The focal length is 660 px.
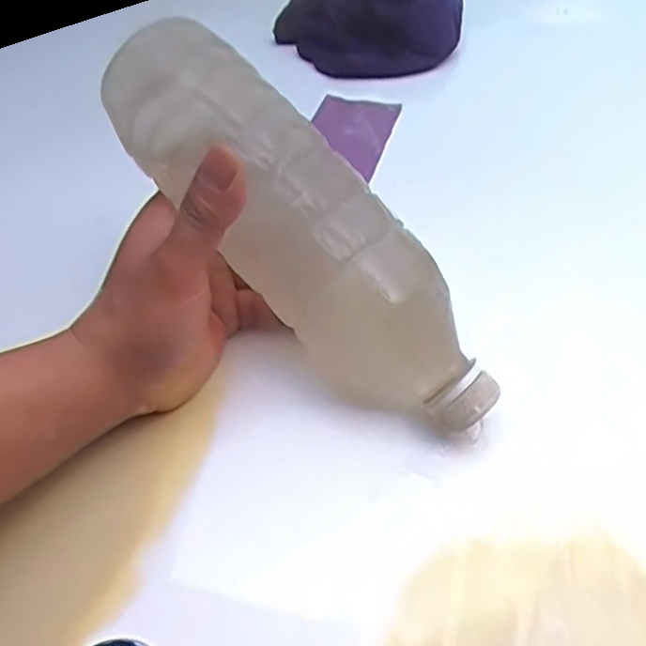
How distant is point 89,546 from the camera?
30.4 centimetres

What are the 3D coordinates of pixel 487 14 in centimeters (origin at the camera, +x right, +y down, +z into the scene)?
(12.4, -23.2, 49.9)

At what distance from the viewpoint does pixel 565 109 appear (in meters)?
0.571

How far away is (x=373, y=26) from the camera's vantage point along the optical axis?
0.467 m

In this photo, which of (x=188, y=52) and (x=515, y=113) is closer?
(x=188, y=52)

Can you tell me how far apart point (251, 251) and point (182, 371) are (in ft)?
0.209

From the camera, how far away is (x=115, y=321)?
282 mm

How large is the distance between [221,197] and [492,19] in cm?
33.6

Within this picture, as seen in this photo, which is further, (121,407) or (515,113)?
(515,113)

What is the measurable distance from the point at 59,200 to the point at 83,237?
0.086 m

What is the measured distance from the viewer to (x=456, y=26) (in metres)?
0.488

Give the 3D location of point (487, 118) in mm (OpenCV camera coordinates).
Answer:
(134, -167, 541)

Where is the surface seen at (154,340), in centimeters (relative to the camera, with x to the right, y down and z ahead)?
(-7.2, 0.7, 28.3)

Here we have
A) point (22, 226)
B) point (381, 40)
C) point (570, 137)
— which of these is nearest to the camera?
point (22, 226)

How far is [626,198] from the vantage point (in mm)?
625

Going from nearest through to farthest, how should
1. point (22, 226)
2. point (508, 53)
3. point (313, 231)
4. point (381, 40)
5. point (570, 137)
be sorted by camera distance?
point (313, 231) < point (22, 226) < point (381, 40) < point (508, 53) < point (570, 137)

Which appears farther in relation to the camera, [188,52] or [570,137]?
[570,137]

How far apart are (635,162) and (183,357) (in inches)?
19.64

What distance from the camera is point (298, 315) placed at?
11.69 inches

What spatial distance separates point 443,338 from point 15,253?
0.312m

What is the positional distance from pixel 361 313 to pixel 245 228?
62mm

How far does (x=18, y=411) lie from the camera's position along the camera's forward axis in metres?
0.277

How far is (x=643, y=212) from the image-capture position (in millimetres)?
632
